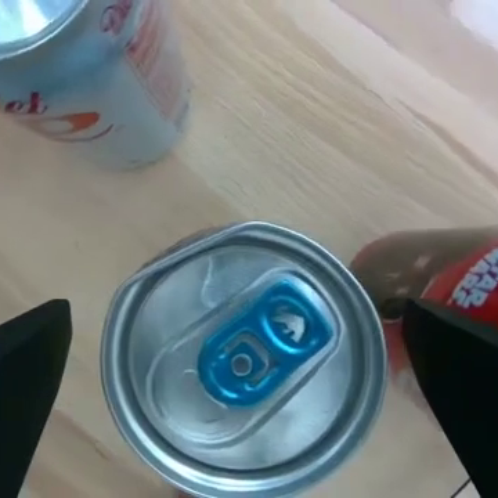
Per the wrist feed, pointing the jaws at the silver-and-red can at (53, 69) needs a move up.
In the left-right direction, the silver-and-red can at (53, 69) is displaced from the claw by 46 mm left.
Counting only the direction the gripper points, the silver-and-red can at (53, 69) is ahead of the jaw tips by 14 mm.
